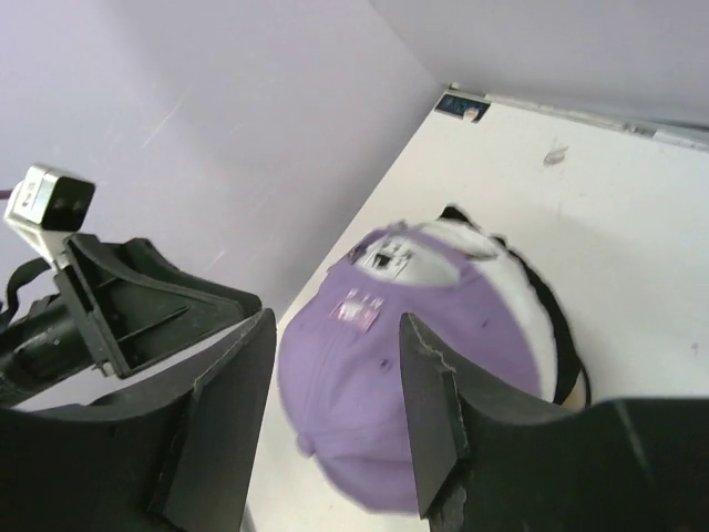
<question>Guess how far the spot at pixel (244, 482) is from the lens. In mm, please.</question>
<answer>110</answer>
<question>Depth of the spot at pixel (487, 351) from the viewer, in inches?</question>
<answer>10.2</answer>
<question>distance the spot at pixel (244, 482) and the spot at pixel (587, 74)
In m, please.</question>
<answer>0.554</answer>
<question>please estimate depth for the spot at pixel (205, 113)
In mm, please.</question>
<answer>618</answer>
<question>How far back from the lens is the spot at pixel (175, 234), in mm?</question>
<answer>684</answer>
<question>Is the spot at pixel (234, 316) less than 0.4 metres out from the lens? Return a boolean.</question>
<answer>True</answer>
